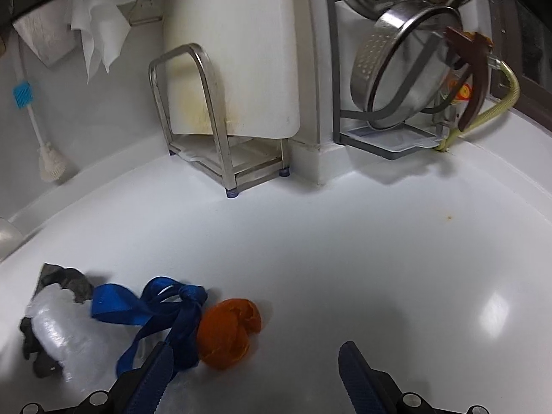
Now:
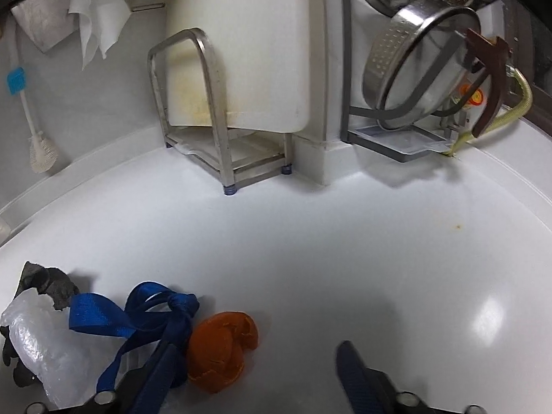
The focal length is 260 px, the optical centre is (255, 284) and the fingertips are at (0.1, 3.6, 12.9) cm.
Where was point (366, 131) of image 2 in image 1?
[357, 132]
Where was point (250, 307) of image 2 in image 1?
[254, 296]
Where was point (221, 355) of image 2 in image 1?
[228, 336]
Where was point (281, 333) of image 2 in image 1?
[282, 318]
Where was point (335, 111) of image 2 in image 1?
[327, 115]
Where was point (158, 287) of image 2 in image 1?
[170, 281]
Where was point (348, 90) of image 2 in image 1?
[338, 94]
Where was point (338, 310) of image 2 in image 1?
[336, 299]
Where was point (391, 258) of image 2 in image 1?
[385, 250]
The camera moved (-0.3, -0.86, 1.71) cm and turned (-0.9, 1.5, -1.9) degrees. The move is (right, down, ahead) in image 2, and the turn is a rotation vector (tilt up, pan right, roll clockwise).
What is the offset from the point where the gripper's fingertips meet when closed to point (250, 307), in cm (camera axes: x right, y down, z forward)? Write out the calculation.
In image 1: (254, 296)
Lens distortion: small
Corrected for the turn = (254, 296) rotated by (0.9, -1.5, 1.9) degrees = (247, 292)
Disparity in y = 292 - 307 = -15 px
Pixels from centre = 292 - 284 = 8 px
Depth = (focal length * move down - pixels from centre * move ahead) / disparity = (260 * (-0.86) - 8 * 1.71) / (-15) = (-223.6 - 13.68) / (-15) = -237.28 / (-15) = 15.8 cm
Right of the camera = (x - centre x) * depth / focal length = (250 - 255) * 15.8 / 260 = -0.3 cm
Down from the camera = (y - centre y) * depth / focal length = (307 - 284) * 15.8 / 260 = 1.4 cm
Offset = (right, down, depth) - fingertips = (-0.3, 1.4, 15.8) - (0.1, 3.6, 12.9) = (-0.4, -2.2, 2.9) cm
If I closed now, would that point be between the fingertips? no
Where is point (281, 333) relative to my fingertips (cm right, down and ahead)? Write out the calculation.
In image 1: (282, 318)
Lens distortion: small
Corrected for the turn = (282, 318) rotated by (0.9, -1.5, 1.9) degrees = (274, 315)
Disparity in y = 315 - 333 = -18 px
Pixels from centre = 315 - 284 = 31 px
Depth = (focal length * move down - pixels from centre * move ahead) / disparity = (260 * (-0.86) - 31 * 1.71) / (-18) = (-223.6 - 53.01) / (-18) = -276.61 / (-18) = 15.4 cm
Right of the camera = (x - centre x) * depth / focal length = (281 - 255) * 15.4 / 260 = 1.5 cm
Down from the camera = (y - centre y) * depth / focal length = (333 - 284) * 15.4 / 260 = 2.9 cm
Offset = (right, down, depth) - fingertips = (1.5, 2.9, 15.4) - (0.1, 3.6, 12.9) = (1.4, -0.7, 2.5) cm
If I closed now, would that point be between the fingertips? no
